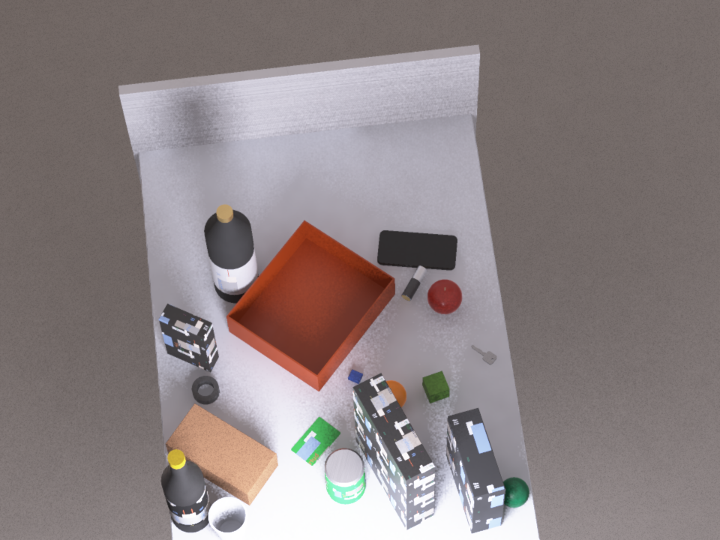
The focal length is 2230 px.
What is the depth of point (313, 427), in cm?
422.5
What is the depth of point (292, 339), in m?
4.30
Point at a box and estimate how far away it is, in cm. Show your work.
Location: (223, 454)
Edges: (178, 426), (266, 481)
Size in the image = √((266 − 178)² + (481 − 426)²) = 104 px
Real size ≈ 19.4 cm
Depth = focal length × real size ÷ size in the image = 2230 × 19.4 ÷ 104 = 416.0 cm
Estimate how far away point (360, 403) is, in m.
3.96
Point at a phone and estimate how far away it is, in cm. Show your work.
Location: (417, 250)
Edges: (378, 247), (456, 253)
Size in the image = √((456 − 378)² + (253 − 247)²) = 78 px
Real size ≈ 15.4 cm
Depth = focal length × real size ÷ size in the image = 2230 × 15.4 ÷ 78 = 440.3 cm
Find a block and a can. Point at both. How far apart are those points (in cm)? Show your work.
Block: at (436, 387), depth ≈ 421.2 cm
Can: at (345, 476), depth ≈ 406.7 cm
Offset across the image ≈ 23.0 cm
Depth offset = 421.2 − 406.7 = 14.5 cm
Total distance = √(offset across the image² + depth offset²) = √(23.0² + 14.5²) = 27.2 cm
